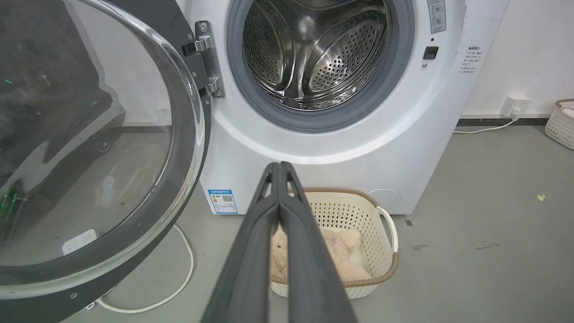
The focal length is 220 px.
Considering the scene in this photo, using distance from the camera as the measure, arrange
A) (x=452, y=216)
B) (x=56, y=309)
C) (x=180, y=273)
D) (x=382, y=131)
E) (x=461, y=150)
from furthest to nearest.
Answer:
(x=461, y=150), (x=452, y=216), (x=180, y=273), (x=382, y=131), (x=56, y=309)

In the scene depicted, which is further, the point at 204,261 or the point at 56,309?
the point at 204,261

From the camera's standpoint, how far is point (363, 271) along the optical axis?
468mm

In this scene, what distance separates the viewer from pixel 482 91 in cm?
95.4

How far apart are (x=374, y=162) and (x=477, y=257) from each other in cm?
40.1

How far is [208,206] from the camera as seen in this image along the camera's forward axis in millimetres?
757

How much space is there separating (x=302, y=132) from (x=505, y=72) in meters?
1.04

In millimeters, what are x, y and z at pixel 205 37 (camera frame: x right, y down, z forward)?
(-143, -215, 389)

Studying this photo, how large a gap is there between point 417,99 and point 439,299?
1.539ft

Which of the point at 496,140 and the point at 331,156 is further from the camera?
the point at 496,140

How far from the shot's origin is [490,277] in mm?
527

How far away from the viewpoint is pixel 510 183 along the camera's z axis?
0.76 m

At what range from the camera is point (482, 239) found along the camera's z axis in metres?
0.61

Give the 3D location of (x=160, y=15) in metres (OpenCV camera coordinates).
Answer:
(-0.170, -0.194, 0.293)

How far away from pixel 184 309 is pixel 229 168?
35.3cm

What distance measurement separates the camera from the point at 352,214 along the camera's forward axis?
1.971 feet

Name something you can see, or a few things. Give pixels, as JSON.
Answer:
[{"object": "white cable", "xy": [189, 274]}]

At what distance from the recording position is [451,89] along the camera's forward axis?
0.41 metres
